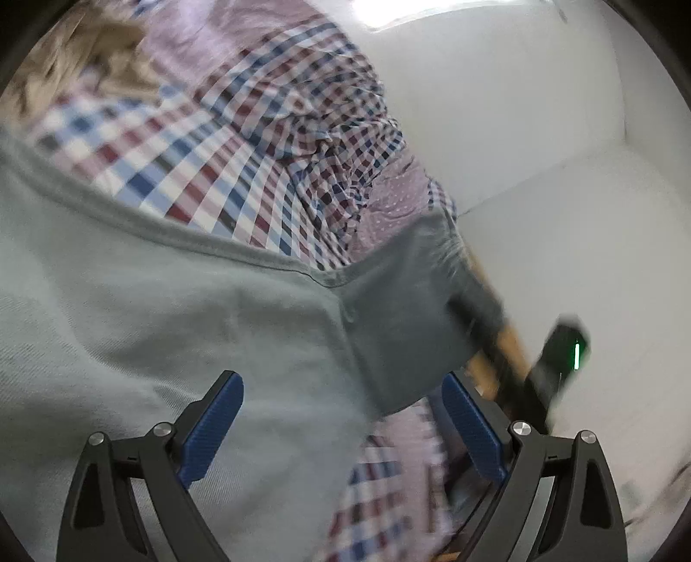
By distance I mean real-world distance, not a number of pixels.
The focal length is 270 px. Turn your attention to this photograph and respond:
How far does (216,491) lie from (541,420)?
0.27 metres

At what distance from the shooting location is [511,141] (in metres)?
1.07

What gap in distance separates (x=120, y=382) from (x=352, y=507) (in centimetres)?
25.3

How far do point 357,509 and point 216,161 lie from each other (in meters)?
0.46

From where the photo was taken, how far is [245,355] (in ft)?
0.66

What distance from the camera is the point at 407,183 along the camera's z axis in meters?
0.82

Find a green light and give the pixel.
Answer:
[576, 356]

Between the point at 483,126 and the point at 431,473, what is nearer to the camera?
the point at 431,473

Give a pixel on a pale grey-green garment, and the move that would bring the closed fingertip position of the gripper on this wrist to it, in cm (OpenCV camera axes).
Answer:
(173,329), offset (-10.7, -1.6, 1.5)

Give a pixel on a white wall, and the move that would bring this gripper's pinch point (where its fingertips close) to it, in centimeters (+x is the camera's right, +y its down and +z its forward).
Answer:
[518, 108], offset (96.7, -107.2, 77.4)

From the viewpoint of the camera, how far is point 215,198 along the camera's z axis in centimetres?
26.6

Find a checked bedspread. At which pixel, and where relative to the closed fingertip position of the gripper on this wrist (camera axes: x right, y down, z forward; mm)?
[242,164], offset (-152, -245, 224)

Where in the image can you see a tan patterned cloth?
(87,56)

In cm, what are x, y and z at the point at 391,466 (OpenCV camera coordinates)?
(7.9, 25.8, 35.0)

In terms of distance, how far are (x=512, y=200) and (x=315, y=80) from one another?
4.575ft

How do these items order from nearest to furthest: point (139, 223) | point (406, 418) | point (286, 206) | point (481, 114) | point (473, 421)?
point (473, 421) → point (139, 223) → point (286, 206) → point (406, 418) → point (481, 114)

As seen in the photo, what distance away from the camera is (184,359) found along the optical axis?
14.9 centimetres

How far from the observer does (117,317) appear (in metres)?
0.11

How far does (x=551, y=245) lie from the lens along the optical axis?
105.3 cm

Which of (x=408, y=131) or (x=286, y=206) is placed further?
(x=408, y=131)

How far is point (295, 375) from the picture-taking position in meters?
0.24

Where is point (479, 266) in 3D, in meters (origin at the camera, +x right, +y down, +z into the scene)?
(0.729, -0.180, 1.255)
